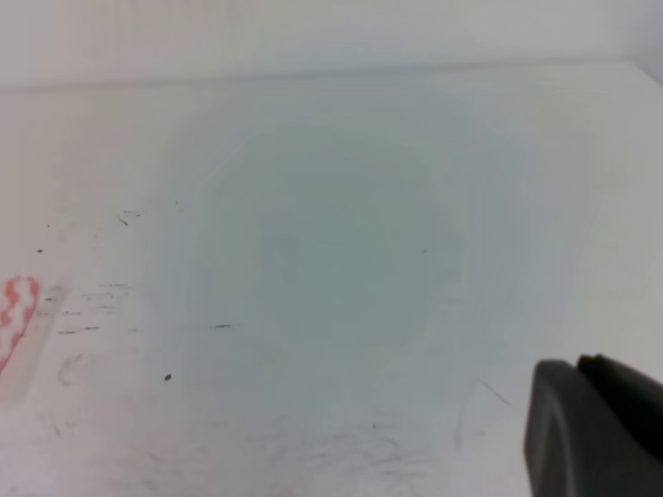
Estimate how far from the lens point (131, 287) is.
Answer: It's 40.0 cm away.
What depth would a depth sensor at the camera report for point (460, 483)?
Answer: About 26.9 cm.
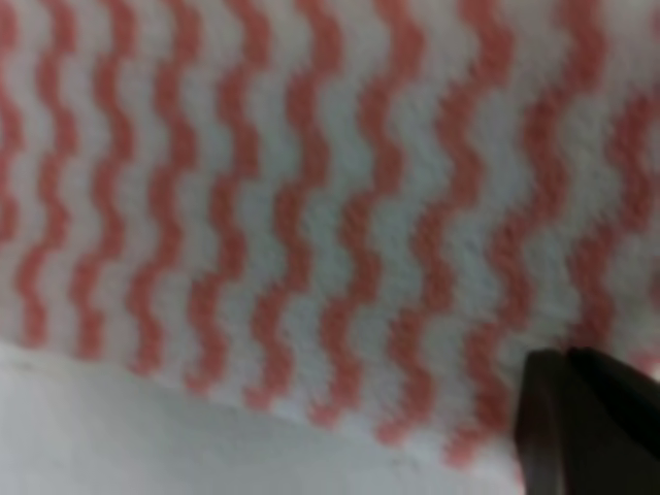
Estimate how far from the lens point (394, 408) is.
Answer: It's 12.9 cm away.
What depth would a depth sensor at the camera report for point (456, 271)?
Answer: About 11.5 cm.
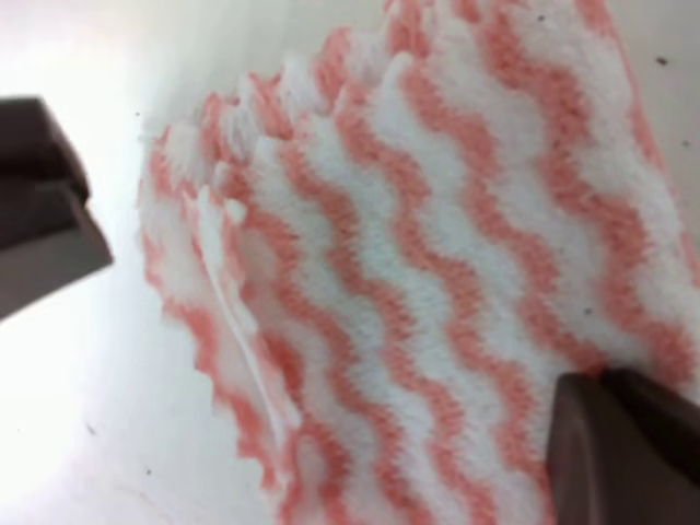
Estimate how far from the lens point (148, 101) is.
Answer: It's 15.2 cm away.
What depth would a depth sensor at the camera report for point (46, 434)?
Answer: About 19.8 cm.
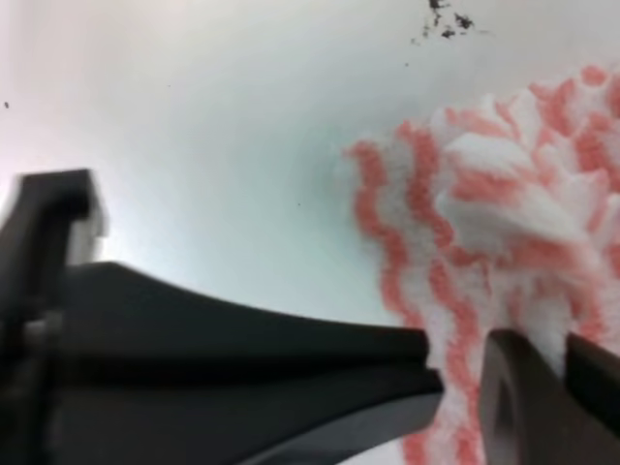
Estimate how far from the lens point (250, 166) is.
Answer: It's 18.6 cm away.
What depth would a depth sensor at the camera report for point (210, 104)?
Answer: About 19.1 cm.
